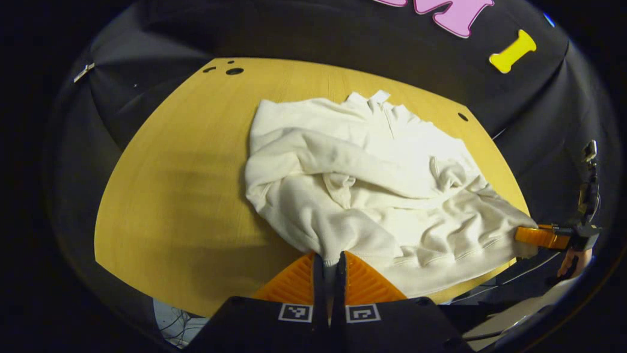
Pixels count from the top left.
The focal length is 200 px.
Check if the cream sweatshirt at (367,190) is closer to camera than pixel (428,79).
yep

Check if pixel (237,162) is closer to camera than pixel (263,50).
yep

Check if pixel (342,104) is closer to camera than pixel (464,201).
nope

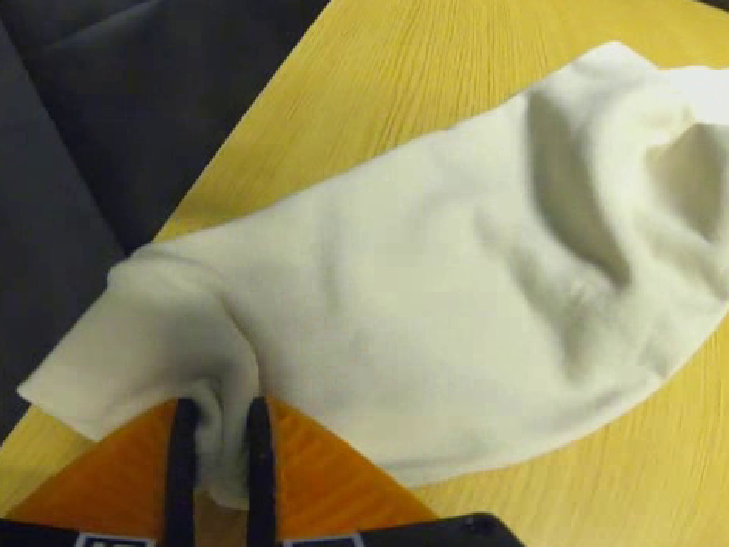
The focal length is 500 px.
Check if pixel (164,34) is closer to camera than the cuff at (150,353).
nope

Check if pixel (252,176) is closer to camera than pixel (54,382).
nope

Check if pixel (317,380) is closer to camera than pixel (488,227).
yep

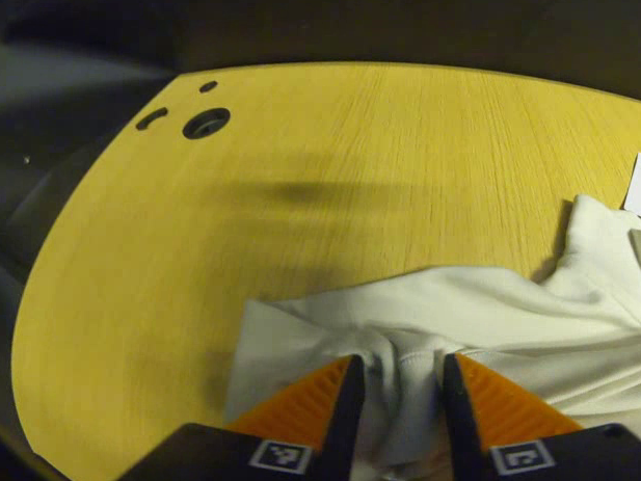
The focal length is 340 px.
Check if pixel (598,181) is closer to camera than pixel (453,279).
nope

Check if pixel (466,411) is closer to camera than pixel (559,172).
yep

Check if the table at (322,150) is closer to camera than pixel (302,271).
nope

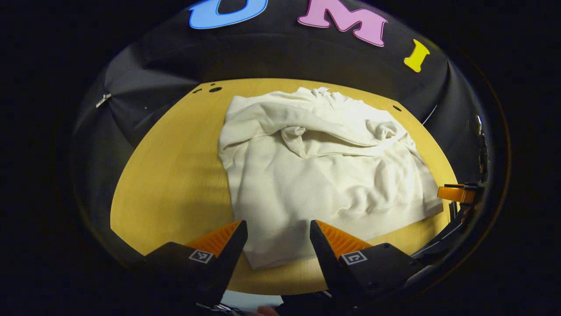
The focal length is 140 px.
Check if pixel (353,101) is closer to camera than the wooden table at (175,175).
nope

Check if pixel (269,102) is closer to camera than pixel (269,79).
yep

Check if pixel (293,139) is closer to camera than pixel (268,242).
nope

